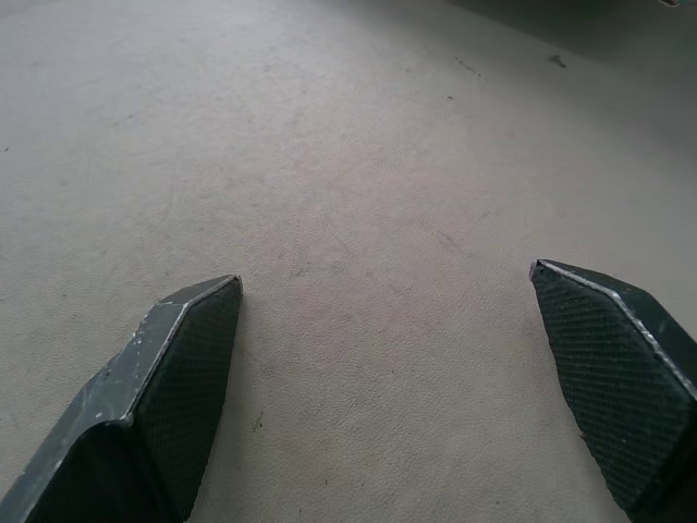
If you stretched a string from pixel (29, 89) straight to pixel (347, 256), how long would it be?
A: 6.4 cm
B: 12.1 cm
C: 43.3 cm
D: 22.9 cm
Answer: B
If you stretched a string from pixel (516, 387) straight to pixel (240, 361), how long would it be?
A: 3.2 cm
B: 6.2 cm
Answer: B
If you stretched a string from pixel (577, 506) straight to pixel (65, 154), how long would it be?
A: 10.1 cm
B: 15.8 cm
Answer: B
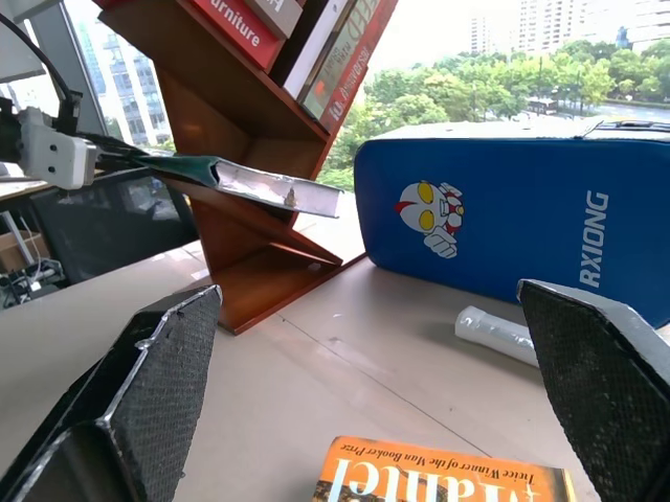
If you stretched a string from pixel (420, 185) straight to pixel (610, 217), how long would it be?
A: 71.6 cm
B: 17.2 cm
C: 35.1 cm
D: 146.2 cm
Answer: B
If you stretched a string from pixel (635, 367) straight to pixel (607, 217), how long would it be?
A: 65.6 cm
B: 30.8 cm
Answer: B
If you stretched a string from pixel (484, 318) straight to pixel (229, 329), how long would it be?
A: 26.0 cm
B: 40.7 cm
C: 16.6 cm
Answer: A
